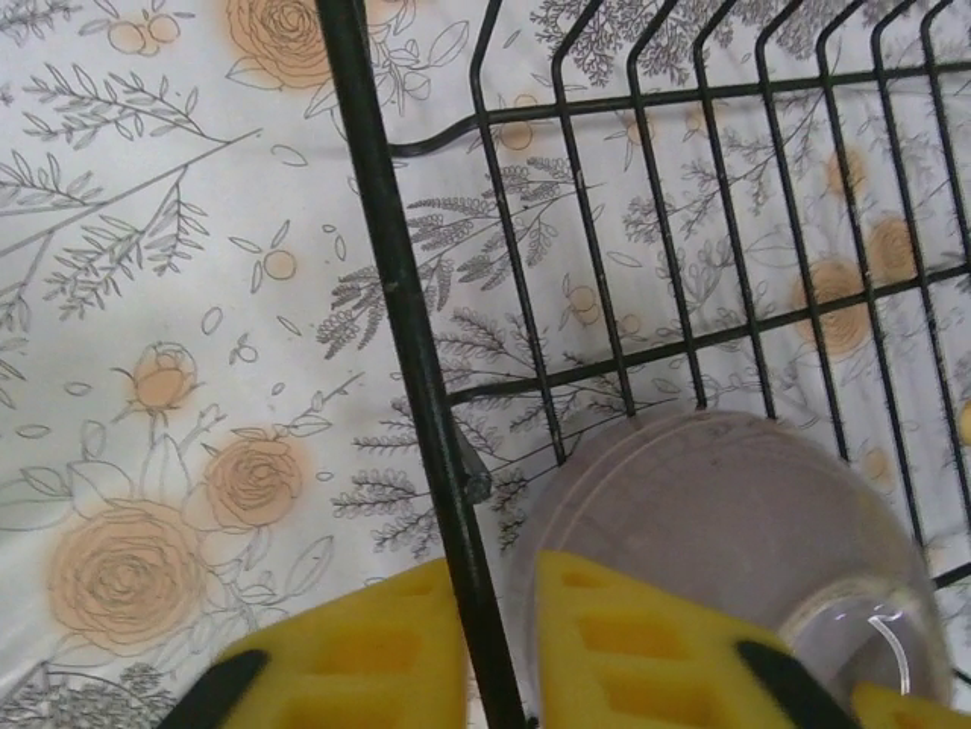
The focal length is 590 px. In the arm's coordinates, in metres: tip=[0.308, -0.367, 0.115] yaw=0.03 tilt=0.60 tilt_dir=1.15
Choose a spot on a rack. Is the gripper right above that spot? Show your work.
Rack: at (457, 474)
Spot straight below the gripper: (413, 499)
Error right in the image ≈ -0.010 m, ignoring height (the point only appears right of the landing spot because of the viewpoint)
Error up in the image ≈ 0.019 m
Image right, in the arm's axes = (cos(yaw), sin(yaw)) = (cos(0.03), sin(0.03)) = (1.000, 0.030)
Image up, in the arm's axes = (-sin(yaw), cos(yaw)) = (-0.030, 1.000)
Move = error right * image right + error up * image up = -0.010 * (1.000, 0.030) + 0.019 * (-0.030, 1.000) = (-0.011, 0.019) m
Goal = tip + move = (0.308, -0.367) + (-0.011, 0.019) = (0.297, -0.348) m
Distance to move = sqrt((-0.011)^2 + 0.019^2) = 0.022 m
Lined up (within 0.02 m)? 0.022 >= 0.02, so no
